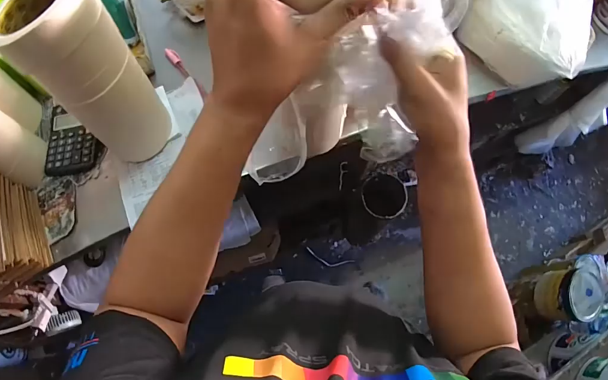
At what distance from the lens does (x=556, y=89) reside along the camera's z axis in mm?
805

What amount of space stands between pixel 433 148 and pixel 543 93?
0.833 m

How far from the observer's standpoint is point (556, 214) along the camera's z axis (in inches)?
61.14

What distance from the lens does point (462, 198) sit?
0.287 m

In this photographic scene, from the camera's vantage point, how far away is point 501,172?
154.9 centimetres

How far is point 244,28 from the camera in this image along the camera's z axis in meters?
0.211

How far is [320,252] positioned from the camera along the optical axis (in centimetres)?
143.1

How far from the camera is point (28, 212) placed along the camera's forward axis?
0.439 m

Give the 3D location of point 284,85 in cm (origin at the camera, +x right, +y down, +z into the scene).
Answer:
(-1.2, -7.2, 24.4)

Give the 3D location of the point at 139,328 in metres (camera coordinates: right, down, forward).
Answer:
(-0.135, 0.111, 0.264)

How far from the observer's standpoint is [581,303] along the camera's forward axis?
2.653 ft

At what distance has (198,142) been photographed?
0.265 metres

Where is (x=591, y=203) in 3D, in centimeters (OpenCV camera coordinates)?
(152.5, -0.4, 151.1)

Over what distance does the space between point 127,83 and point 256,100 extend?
230mm
